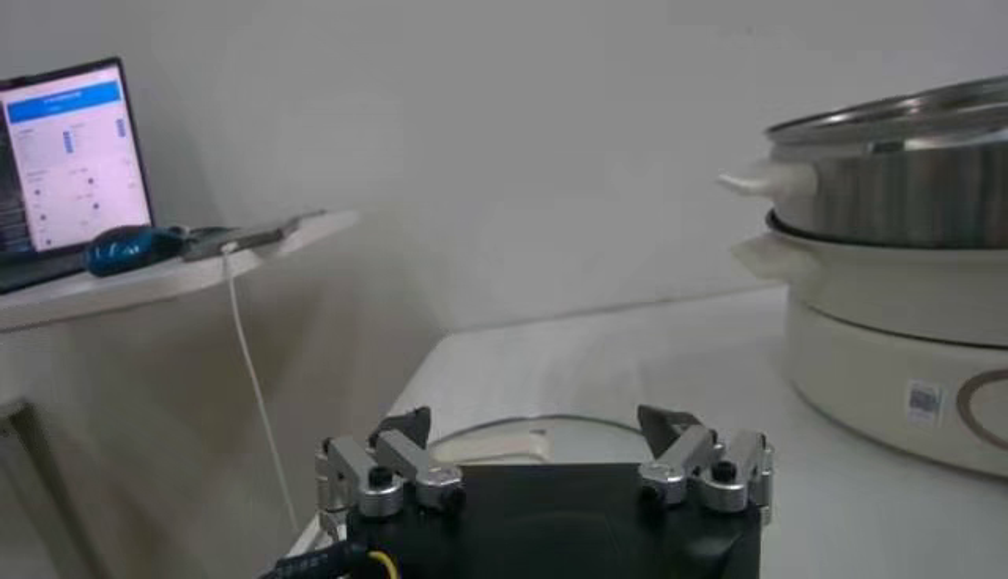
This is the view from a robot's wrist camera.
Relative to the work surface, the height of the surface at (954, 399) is 6.1 cm.
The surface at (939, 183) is 18.2 cm above the work surface.
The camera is 24.3 cm above the work surface.
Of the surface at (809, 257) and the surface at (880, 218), the surface at (809, 257) is lower.
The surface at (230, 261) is 20.5 cm above the work surface.
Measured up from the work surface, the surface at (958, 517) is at 0.0 cm.
